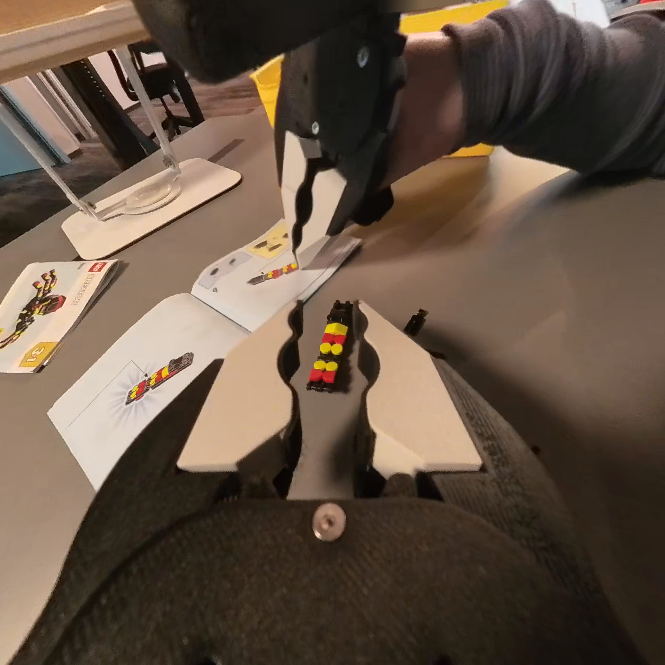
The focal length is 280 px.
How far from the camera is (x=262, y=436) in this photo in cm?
6.9

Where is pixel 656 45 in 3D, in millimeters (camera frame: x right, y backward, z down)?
(217, -187, -192)

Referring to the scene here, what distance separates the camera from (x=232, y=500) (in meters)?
0.06

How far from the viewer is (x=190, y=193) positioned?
1.266 feet

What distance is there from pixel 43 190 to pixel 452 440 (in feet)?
12.97

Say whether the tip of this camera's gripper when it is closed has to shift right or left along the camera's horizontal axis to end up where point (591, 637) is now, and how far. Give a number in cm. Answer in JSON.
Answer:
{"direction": "right", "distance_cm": 3.6}

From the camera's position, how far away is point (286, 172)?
0.20 meters

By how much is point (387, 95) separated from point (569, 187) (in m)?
0.25

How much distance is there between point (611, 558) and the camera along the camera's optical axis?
11.8 centimetres

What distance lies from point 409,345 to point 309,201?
0.16 m

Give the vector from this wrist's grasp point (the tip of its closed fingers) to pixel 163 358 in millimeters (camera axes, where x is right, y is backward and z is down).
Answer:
(-125, -54, 34)

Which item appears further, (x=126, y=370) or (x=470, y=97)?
(x=126, y=370)

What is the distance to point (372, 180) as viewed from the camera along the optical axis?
0.16 meters

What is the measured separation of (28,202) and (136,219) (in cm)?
338.5

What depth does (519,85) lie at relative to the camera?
0.17 metres

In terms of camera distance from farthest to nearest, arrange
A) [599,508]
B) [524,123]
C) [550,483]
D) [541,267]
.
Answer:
[541,267] > [524,123] > [599,508] > [550,483]

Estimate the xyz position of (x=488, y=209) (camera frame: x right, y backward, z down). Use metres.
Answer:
(0.152, -0.272, -0.120)

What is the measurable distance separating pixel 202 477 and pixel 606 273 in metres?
0.28

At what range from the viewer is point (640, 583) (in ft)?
0.37

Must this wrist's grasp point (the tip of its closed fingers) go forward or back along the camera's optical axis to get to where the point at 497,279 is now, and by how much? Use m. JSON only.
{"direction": "forward", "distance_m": 0.066}

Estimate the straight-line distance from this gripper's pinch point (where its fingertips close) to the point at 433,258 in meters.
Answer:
0.14

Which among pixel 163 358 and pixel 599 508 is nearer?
pixel 599 508

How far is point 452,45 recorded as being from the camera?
0.540ft

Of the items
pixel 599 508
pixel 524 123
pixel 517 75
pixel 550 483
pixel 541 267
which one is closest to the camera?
pixel 550 483

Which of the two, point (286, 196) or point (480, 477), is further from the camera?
point (286, 196)

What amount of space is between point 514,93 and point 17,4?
423 mm

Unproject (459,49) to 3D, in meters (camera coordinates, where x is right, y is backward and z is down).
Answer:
(0.075, -0.166, -0.168)
